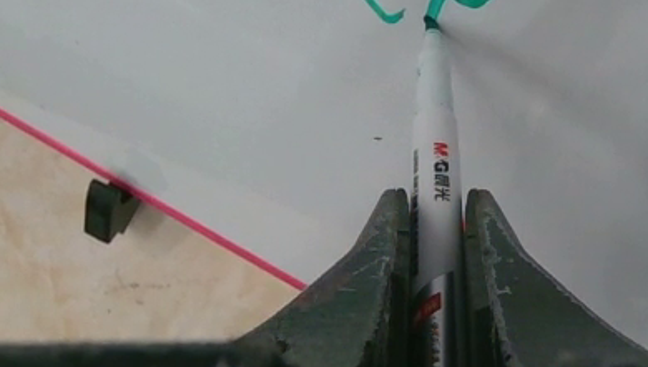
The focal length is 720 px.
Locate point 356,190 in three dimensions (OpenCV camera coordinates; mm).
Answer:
(12, 2, 247)

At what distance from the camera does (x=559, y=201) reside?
7.74 inches

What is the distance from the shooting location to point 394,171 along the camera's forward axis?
0.229 m

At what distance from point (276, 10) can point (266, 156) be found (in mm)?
68

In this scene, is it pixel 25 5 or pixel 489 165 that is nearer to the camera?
pixel 489 165

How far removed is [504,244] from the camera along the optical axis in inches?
4.16

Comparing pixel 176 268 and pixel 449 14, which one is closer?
pixel 449 14

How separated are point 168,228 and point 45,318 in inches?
2.90

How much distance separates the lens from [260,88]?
0.777 feet

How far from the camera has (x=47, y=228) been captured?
382 millimetres

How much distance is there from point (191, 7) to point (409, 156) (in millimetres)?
81

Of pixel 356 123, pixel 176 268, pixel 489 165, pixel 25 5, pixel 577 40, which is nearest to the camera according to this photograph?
pixel 577 40

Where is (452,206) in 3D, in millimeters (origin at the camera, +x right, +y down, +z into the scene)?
(23, 4, 125)

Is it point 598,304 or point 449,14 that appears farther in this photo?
point 598,304

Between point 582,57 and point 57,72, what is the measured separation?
0.209 m

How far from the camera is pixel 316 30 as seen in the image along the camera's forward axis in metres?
0.204

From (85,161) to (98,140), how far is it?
22mm

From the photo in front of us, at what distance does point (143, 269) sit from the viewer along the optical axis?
0.367 metres

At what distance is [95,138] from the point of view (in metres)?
0.317

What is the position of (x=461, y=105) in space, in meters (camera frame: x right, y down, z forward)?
(0.038, -0.021, 0.193)

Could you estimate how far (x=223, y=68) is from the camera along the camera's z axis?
0.788 feet

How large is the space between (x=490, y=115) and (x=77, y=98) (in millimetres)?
180

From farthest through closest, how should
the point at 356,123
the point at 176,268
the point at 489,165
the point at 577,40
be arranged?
the point at 176,268, the point at 356,123, the point at 489,165, the point at 577,40
